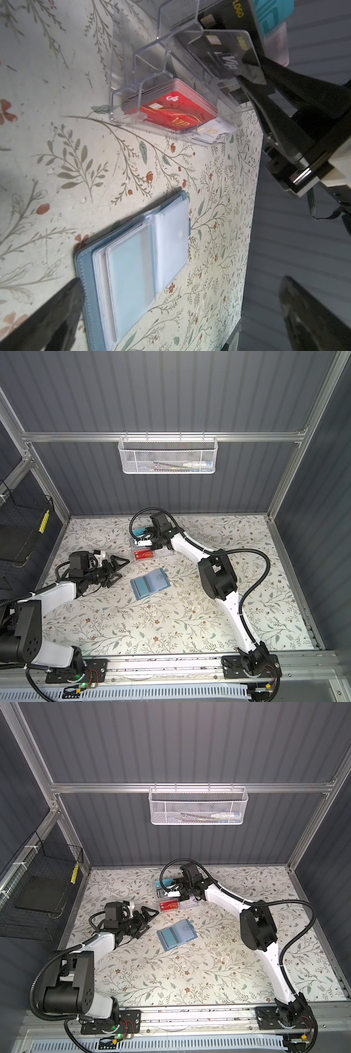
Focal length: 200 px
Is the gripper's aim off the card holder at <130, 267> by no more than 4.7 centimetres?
No.
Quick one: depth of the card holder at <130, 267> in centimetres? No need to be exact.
18
